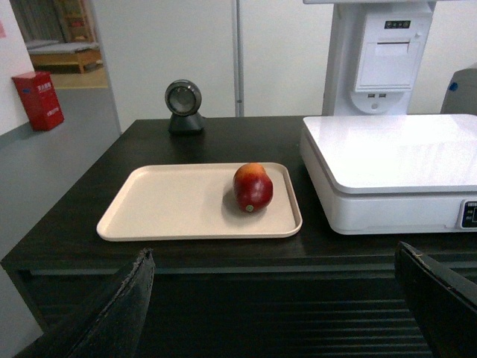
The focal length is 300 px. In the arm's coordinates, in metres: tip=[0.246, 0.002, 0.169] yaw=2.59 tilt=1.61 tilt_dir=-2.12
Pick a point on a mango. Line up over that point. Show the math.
Mango: at (253, 187)
Going straight down, the gripper lands: below the picture
Error right in the picture ≈ 0.006 m
Error up in the picture ≈ 0.322 m
Picture right, in the arm's axes = (cos(yaw), sin(yaw)) = (cos(2.59), sin(2.59)) = (-0.852, 0.524)
Picture up, in the arm's axes = (-sin(yaw), cos(yaw)) = (-0.524, -0.852)
Move = error right * picture right + error up * picture up = 0.006 * (-0.852, 0.524) + 0.322 * (-0.524, -0.852) = (-0.174, -0.271) m
New position = tip + move = (0.246, 0.002) + (-0.174, -0.271) = (0.072, -0.269) m
Distance to move = sqrt((-0.174)^2 + (-0.271)^2) = 0.322 m
Lined up before moving (within 0.02 m)? 0.322 >= 0.02, so no
